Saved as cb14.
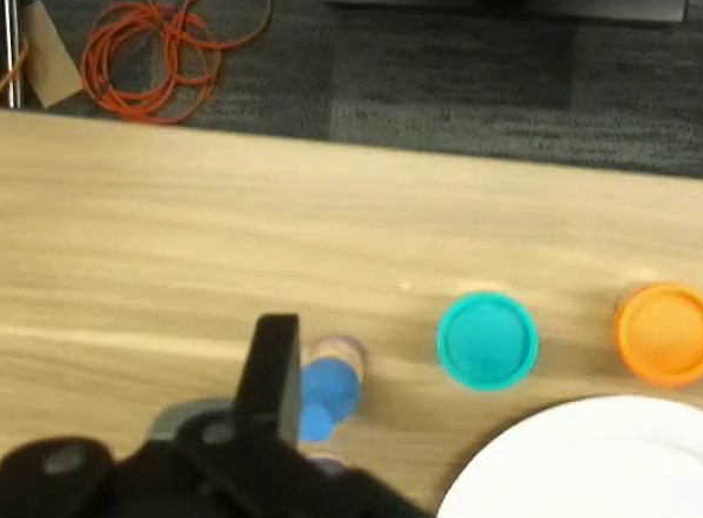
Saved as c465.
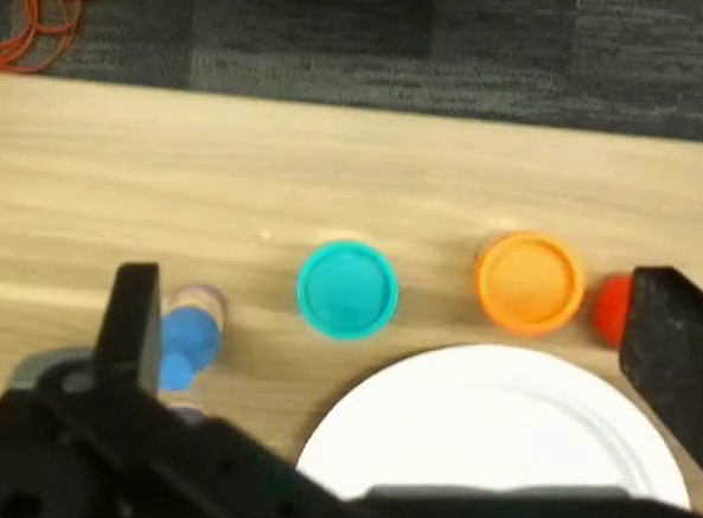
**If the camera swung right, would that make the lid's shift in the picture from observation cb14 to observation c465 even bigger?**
Yes.

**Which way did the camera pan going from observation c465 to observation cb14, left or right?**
Left.

